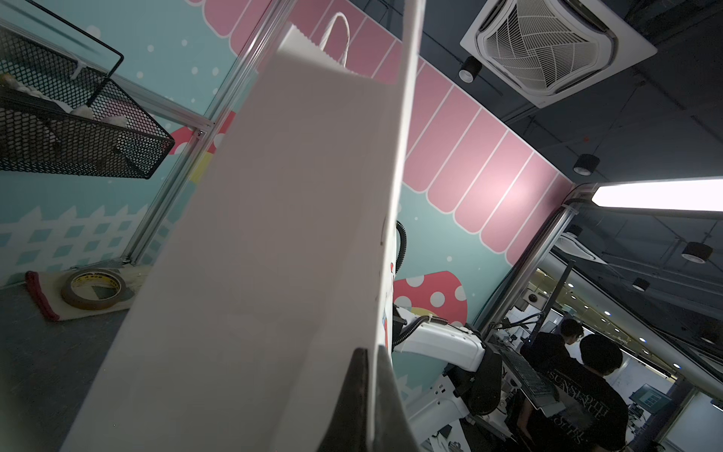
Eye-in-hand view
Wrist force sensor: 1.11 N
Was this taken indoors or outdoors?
Indoors

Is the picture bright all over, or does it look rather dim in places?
Rather dim in places

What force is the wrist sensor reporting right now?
The wrist sensor is reporting 1.11 N.

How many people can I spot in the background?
Two

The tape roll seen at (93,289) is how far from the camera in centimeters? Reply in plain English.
Its depth is about 56.2 cm.

